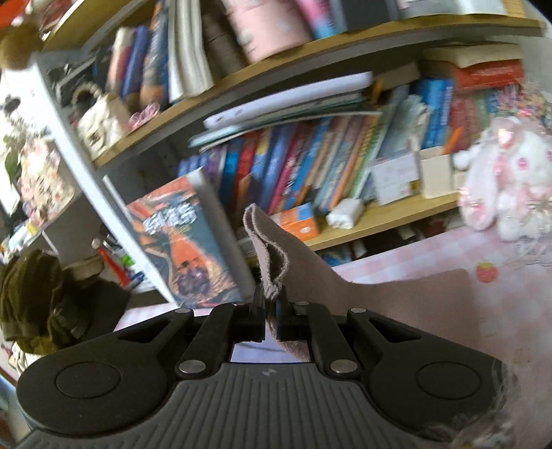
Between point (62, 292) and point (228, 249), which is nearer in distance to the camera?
point (228, 249)

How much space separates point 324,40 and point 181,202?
297 mm

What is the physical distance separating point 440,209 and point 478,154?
11.4cm

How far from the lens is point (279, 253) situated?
0.144 meters

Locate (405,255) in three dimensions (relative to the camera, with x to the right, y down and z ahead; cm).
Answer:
(21.3, 3.8, 35.6)

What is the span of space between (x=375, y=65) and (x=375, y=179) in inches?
8.27

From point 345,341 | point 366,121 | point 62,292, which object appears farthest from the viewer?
point 62,292

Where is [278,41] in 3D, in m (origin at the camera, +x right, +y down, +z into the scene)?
(0.013, -0.226, 0.249)

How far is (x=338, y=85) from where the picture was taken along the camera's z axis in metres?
0.253

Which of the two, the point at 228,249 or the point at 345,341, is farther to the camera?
the point at 228,249

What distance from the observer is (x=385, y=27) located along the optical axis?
0.220m

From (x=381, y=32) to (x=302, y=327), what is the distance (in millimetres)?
338

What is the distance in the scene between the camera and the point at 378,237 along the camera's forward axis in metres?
0.421

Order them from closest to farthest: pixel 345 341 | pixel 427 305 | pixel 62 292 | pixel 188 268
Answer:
pixel 345 341, pixel 427 305, pixel 188 268, pixel 62 292

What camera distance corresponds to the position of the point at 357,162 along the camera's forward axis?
1.324 ft

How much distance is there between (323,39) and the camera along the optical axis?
0.247 meters

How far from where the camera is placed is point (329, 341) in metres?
0.067

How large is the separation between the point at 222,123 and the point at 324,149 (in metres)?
0.182

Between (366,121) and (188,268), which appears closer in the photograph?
(366,121)

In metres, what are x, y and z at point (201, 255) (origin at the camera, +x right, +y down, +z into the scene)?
(-0.104, 0.038, 0.392)

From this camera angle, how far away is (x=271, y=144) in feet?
1.340

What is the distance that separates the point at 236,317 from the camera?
93mm

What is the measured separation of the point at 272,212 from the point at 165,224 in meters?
0.192
